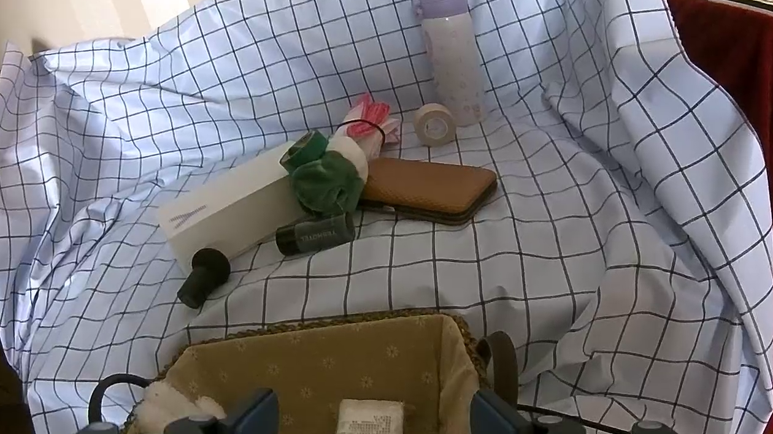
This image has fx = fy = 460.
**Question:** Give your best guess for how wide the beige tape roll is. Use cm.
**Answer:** About 4.6 cm.

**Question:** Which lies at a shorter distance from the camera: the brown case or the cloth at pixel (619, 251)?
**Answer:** The cloth.

